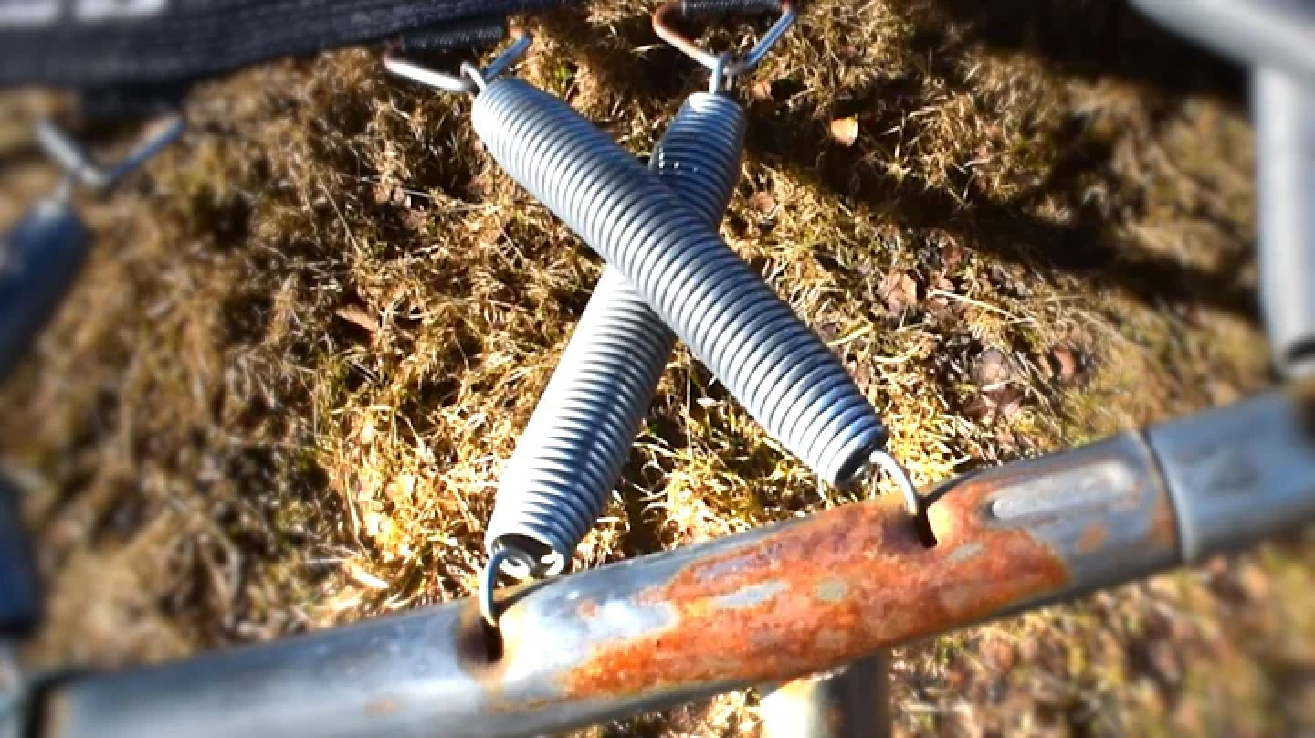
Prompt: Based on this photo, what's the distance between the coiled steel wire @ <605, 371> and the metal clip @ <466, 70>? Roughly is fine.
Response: About 0.10 m.

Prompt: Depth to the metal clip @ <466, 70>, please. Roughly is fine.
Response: About 0.53 m.

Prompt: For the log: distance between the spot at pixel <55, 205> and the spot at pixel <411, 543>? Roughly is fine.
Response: It's about 0.27 m.

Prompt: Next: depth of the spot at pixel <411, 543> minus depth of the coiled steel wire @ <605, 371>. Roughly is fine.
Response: Approximately 0.10 m.

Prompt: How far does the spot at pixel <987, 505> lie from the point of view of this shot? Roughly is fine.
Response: I'd say 0.43 m.

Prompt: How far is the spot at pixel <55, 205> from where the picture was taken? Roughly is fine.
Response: 0.37 m from the camera.

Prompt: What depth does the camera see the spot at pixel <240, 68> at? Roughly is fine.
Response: It's about 0.41 m away.

